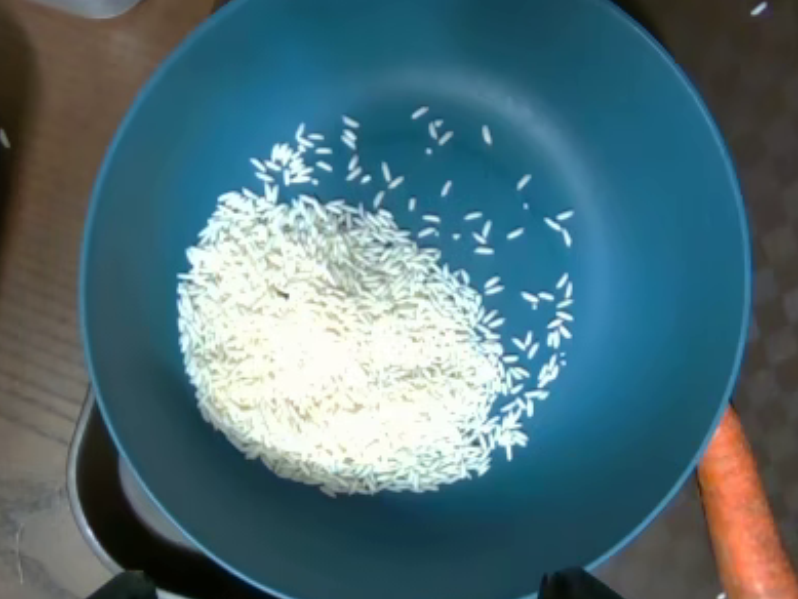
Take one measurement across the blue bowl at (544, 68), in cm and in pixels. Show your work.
Physical size ≈ 20.1 cm
Opposite edges: (83, 310), (747, 310)
Size in pixels = 747 - 83 = 664 px
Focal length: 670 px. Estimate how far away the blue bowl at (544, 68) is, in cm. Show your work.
Depth = focal length · physical size / size in pixels = 670 · 20.1 / 664 = 20.3 cm
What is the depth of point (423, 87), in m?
0.228
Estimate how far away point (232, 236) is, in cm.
23.1
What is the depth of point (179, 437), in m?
0.223
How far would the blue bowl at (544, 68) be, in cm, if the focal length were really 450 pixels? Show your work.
Depth = focal length · physical size / size in pixels = 450 · 20.1 / 664 = 13.6 cm
